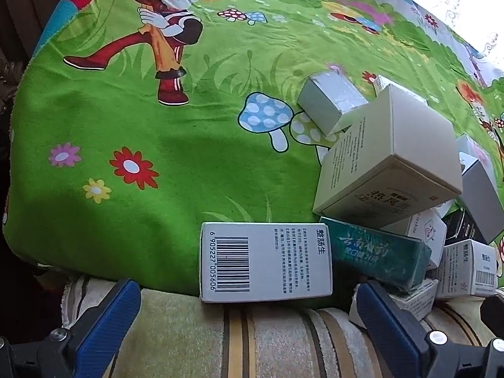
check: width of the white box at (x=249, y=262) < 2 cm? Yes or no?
No

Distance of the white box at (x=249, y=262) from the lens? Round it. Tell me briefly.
Estimated at 12 cm.

